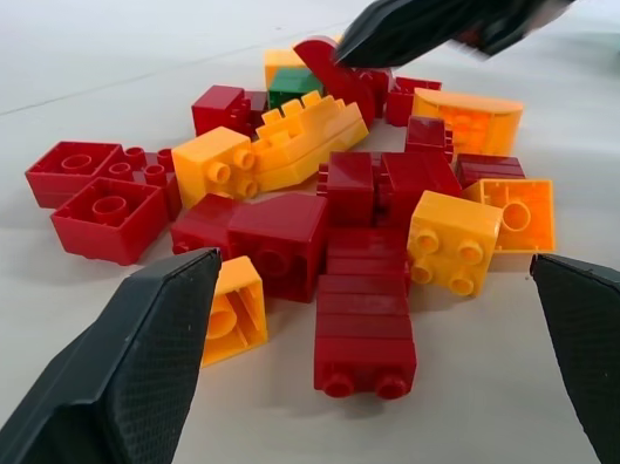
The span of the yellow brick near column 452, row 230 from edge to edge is 3.0 cm.
